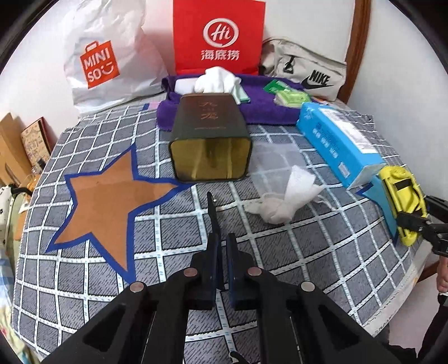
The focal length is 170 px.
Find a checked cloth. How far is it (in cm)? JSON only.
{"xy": [294, 251], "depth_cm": 15.1}
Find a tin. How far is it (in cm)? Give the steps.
Position in the image: (210, 140)
Edges: (170, 137), (249, 135)
Size in pixels = √((249 - 170)² + (137 - 135)²) = 79 px
Actual size ≈ 7.4 cm
Distance = focal length × actual size / size in pixels = 170 × 7.4 / 79 = 15.9 cm
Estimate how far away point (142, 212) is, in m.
0.167
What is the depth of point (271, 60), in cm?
37.5
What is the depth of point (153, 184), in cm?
19.0
